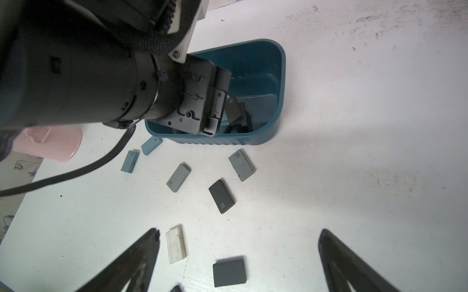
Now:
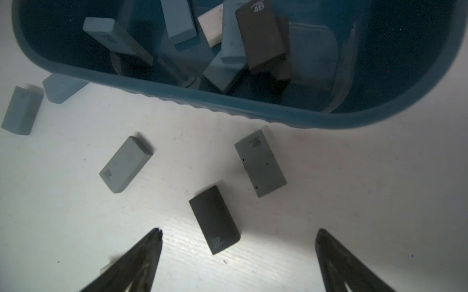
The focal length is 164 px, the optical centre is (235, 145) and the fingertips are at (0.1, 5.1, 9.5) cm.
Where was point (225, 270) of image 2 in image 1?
[228, 225]
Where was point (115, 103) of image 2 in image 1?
[173, 150]
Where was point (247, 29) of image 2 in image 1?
[227, 110]
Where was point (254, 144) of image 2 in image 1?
[236, 156]
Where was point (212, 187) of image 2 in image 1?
[219, 180]
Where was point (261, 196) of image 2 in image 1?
[243, 181]
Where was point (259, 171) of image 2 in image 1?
[239, 168]
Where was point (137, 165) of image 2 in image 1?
[184, 176]
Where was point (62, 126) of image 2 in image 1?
[147, 166]
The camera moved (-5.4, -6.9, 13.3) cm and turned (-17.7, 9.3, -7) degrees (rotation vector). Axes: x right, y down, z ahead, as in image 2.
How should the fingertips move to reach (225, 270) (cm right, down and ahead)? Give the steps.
In image 1: (228, 225)
Lens distortion: small
With the camera's turn undone = (228, 225) rotated by (17.7, -9.3, 7) degrees = (197, 167)
Shift in y = 167 - 270 = -103 px
Pixels from centre = 167 - 145 = 22 px
Depth = (focal length * move down - pixels from centre * move ahead) / shift = (164 * (-6.9) - 22 * 13.3) / (-103) = (-1131.6 - 292.6) / (-103) = -1424.2 / (-103) = 13.8 cm
Right of the camera ~ -0.9 cm
Down from the camera ~ 9.9 cm
From the fingertips = (right, down, depth) - fingertips = (-0.9, 9.9, 13.8) - (0.1, 5.1, 9.5) = (-1.0, 4.8, 4.3) cm
Between the fingers? no
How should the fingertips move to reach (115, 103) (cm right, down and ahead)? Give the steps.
In image 1: (173, 150)
Lens distortion: small
With the camera's turn undone = (173, 150) rotated by (17.7, -9.3, 7) degrees = (139, 86)
Shift in x = 139 - 115 = 24 px
Pixels from centre = 139 - 235 = -96 px
Depth = (focal length * move right - pixels from centre * move ahead) / shift = (164 * (-5.4) - (-96) * 13.3) / 24 = (-885.6 - (-1276.8)) / 24 = 391.2 / 24 = 16.3 cm
Right of the camera ~ -11.9 cm
Down from the camera ~ -3.9 cm
From the fingertips = (right, down, depth) - fingertips = (-11.9, -3.9, 16.3) - (0.1, 5.1, 9.5) = (-12.0, -9.0, 6.8) cm
Between the fingers? no
